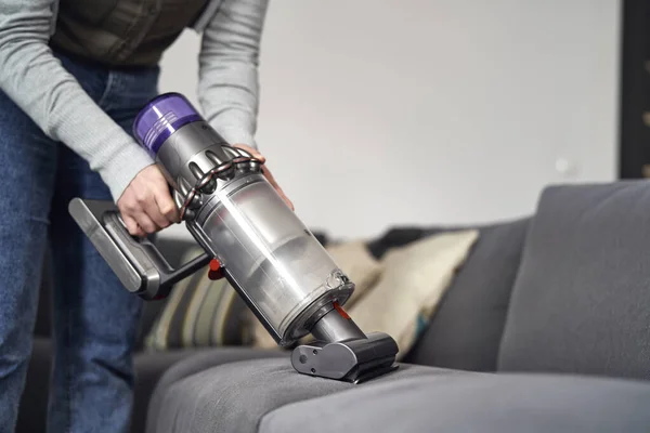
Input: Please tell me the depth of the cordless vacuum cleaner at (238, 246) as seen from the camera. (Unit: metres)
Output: It's roughly 1.394 m from the lens.
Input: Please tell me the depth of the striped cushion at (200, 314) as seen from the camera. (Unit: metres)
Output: It's roughly 2.459 m from the lens.
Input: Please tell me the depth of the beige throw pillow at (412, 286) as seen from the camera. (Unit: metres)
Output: It's roughly 2.272 m from the lens.
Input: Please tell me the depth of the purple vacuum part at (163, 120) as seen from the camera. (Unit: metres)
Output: It's roughly 1.472 m from the lens.
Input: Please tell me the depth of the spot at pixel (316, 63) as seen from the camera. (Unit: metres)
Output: It's roughly 3.004 m from the lens.
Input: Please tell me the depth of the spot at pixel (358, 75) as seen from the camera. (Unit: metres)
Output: It's roughly 3.045 m from the lens.
